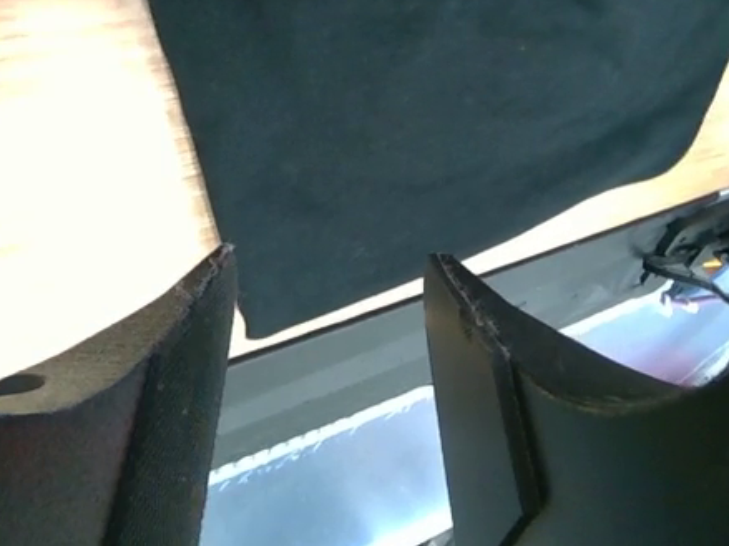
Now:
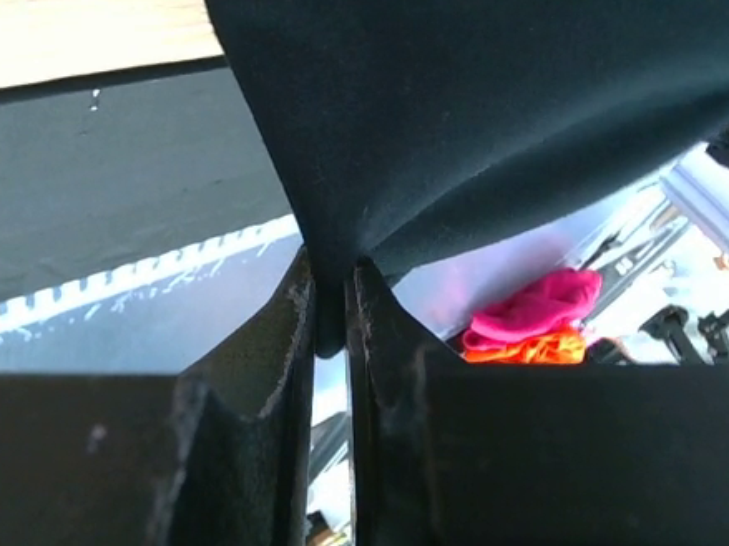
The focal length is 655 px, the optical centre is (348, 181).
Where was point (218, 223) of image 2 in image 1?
[313, 422]
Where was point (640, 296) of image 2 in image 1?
out of view
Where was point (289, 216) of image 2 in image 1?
[372, 407]
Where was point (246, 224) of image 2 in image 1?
[337, 418]
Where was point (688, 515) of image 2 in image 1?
on the gripper
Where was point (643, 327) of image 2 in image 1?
out of view
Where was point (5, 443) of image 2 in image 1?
on the gripper
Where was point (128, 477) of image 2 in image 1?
on the gripper
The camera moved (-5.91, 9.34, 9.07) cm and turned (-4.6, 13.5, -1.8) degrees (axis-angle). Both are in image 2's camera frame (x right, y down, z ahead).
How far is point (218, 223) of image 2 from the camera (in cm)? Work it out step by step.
Same point in image 1: (313, 422)
Lens distortion: small
Corrected for the turn = (313, 422) rotated by (4.6, -13.5, 1.8) degrees = (149, 369)
Shift in y = 369 - 223 = 146 px
Pixels from centre = 369 - 181 = 188 px
Depth = (focal length × move down - pixels from centre × move ahead) / shift = (655 × 9.34 - 188 × 9.07) / 146 = (6117.7 - 1705.16) / 146 = 4412.54 / 146 = 30.2 cm
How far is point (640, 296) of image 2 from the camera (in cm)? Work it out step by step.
Same point in image 1: out of view, so can't triangulate
Depth ≈ 139.5 cm
